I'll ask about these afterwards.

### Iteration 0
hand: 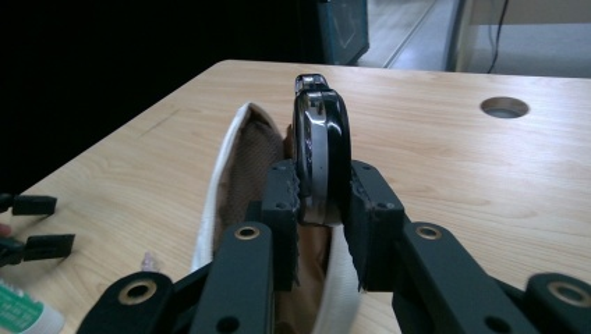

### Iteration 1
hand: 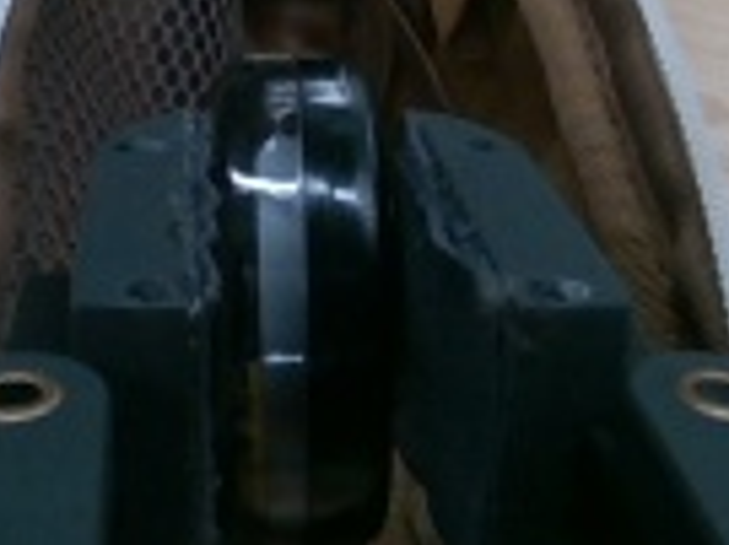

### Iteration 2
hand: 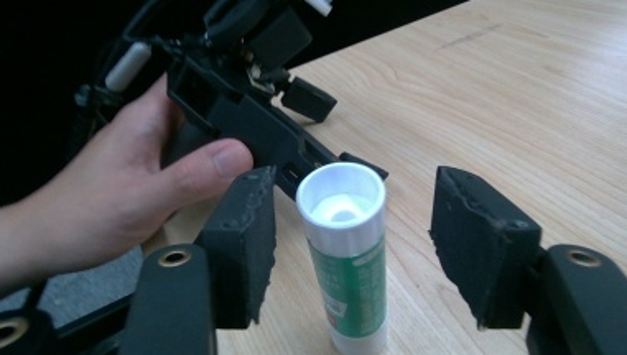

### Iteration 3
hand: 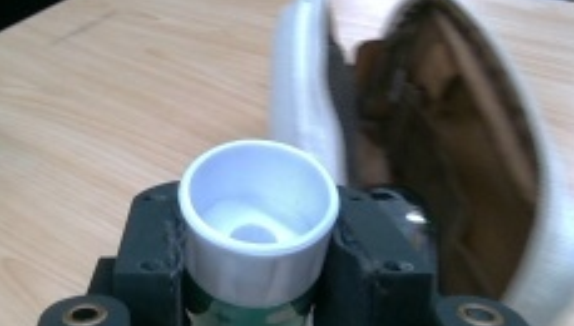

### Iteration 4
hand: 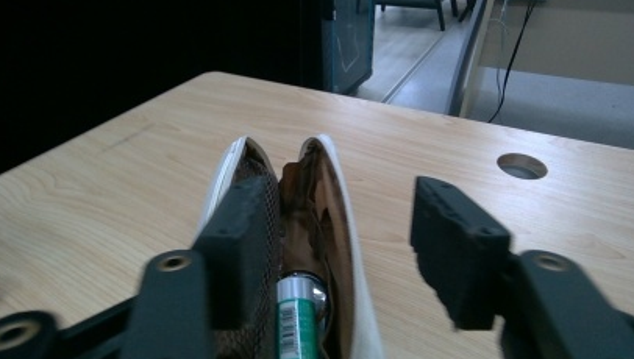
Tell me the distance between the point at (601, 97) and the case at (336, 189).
217.4 cm.

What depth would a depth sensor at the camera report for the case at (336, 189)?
20.0 cm.

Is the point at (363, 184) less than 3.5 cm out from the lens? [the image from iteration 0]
No.

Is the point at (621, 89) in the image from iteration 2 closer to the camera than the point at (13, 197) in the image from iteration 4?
Yes.

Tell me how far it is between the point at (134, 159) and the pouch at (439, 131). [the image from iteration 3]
19.1 cm.

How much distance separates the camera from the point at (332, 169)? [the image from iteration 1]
9.4 cm.

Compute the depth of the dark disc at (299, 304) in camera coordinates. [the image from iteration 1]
9.2 cm.

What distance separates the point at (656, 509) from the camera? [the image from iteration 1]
7.0 cm.

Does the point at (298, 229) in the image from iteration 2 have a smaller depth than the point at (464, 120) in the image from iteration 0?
Yes.

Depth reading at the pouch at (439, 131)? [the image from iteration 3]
25.9 cm.

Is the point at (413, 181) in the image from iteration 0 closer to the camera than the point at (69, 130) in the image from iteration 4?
Yes.

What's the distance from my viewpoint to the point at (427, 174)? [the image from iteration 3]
27.0 cm.

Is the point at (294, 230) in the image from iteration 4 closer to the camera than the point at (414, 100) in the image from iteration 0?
Yes.

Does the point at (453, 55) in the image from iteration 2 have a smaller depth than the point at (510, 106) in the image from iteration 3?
No.

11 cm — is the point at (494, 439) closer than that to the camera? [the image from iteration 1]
Yes.

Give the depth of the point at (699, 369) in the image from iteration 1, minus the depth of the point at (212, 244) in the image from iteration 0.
-7.3 cm.

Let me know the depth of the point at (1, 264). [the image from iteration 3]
27.8 cm.

